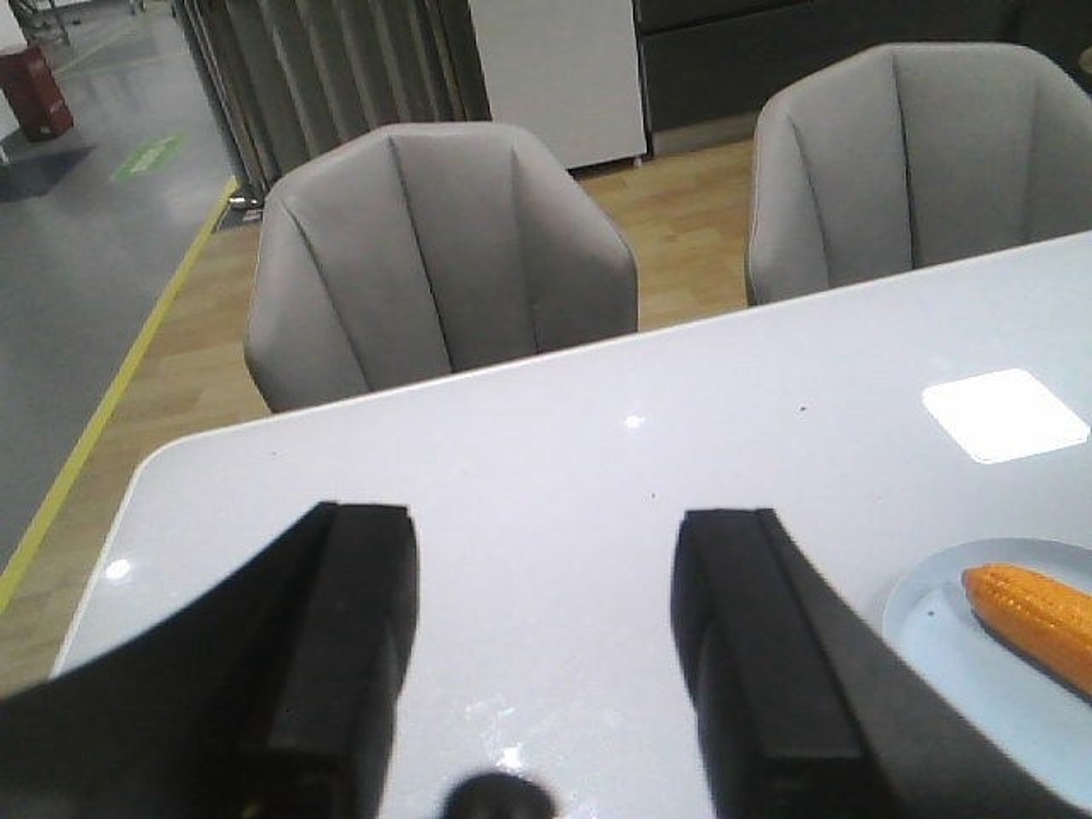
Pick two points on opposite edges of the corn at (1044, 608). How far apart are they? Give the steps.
Physical size ≈ 4.7 cm
Edges: (1017, 648), (1061, 583)
Size in pixels = √((1061 − 1017)² + (648 − 583)²) = 78 px
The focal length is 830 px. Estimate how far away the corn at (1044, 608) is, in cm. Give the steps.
Distance = focal length × physical size ÷ size in pixels = 830 × 4.7 ÷ 78 = 50.0 cm
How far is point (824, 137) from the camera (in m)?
1.03
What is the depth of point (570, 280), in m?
1.09
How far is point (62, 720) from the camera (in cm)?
6.7
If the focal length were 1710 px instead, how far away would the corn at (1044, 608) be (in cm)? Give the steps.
Distance = focal length × physical size ÷ size in pixels = 1710 × 4.7 ÷ 78 = 103.0 cm
